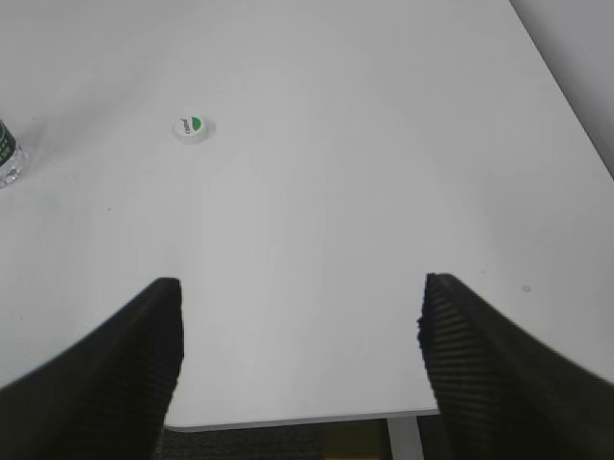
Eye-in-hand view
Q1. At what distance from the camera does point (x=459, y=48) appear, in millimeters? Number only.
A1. 560

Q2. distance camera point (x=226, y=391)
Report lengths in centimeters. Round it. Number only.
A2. 34

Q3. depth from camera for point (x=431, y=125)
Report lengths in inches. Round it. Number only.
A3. 19

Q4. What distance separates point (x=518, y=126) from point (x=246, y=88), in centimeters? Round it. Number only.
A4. 29

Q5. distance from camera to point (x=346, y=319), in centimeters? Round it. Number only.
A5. 37

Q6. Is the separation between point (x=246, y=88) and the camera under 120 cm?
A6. Yes.

